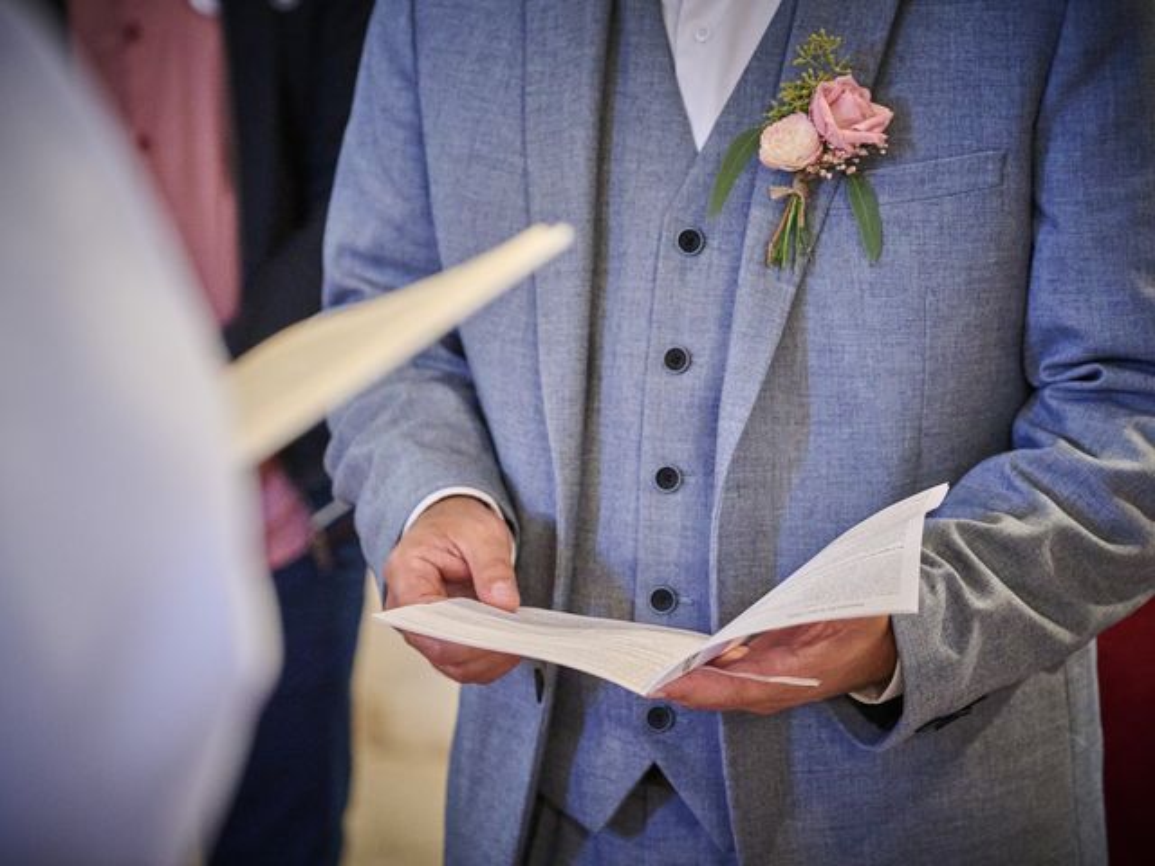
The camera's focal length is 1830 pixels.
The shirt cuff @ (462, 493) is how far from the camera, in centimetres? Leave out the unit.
109.5
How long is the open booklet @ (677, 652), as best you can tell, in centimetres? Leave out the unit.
26.8
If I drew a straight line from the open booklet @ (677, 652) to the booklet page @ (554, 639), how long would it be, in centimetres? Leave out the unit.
6.2
